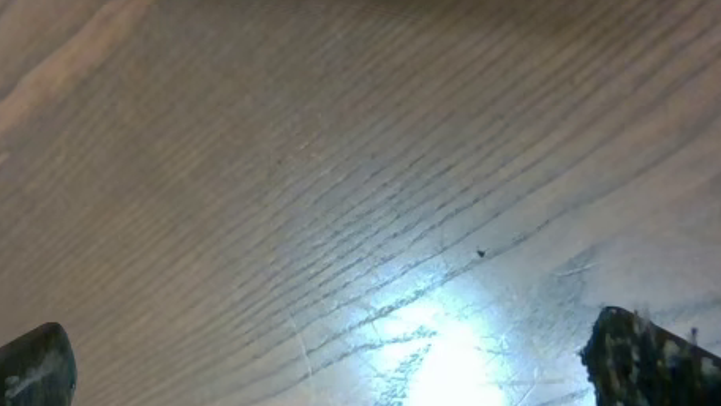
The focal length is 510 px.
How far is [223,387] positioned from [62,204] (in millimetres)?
116

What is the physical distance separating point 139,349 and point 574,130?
0.218 metres

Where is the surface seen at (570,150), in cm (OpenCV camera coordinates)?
(7.9, -2.0, 20.1)

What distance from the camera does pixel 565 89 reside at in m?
0.196

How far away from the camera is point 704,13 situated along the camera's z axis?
0.185 meters

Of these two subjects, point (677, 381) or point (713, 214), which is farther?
point (713, 214)

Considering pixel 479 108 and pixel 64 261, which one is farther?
pixel 64 261

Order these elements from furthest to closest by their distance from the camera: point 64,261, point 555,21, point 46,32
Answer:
point 64,261
point 46,32
point 555,21

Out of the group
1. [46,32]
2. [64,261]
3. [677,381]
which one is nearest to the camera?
[677,381]

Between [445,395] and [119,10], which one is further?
[445,395]

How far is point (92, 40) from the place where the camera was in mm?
209

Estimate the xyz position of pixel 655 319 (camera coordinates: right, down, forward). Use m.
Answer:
(0.116, 0.046, 0.214)

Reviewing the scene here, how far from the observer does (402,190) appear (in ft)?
0.695

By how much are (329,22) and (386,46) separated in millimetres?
24

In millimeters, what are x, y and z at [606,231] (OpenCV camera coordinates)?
(95, 11, 208)

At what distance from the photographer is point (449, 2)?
19.2 centimetres

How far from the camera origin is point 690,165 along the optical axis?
0.198m

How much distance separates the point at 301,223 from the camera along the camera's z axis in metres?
0.220

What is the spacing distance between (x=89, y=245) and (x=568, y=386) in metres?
0.223

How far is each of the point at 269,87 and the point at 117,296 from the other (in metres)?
0.126

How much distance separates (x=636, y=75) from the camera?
19.2 cm

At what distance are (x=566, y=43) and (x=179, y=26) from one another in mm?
151

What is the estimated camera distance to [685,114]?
19.4 centimetres
